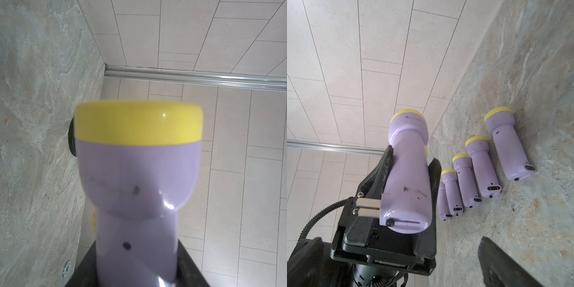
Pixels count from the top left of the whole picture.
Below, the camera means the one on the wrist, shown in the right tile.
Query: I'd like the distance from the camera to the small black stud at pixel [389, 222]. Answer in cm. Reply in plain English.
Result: The estimated depth of the small black stud at pixel [389, 222] from the camera is 11.8 cm.
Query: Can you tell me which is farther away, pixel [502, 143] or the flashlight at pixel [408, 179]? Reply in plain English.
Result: Depth comparison of pixel [502, 143] and the flashlight at pixel [408, 179]: the farther is pixel [502, 143].
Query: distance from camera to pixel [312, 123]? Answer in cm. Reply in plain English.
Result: In this image, the depth of pixel [312, 123] is roughly 64.2 cm.
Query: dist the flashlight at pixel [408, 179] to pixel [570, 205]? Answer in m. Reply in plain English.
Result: The Euclidean distance from the flashlight at pixel [408, 179] to pixel [570, 205] measures 0.227 m.
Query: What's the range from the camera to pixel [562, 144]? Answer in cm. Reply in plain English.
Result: In camera coordinates, pixel [562, 144] has a depth of 26.0 cm.
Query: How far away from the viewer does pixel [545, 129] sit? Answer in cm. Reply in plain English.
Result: Pixel [545, 129] is at a depth of 28.6 cm.
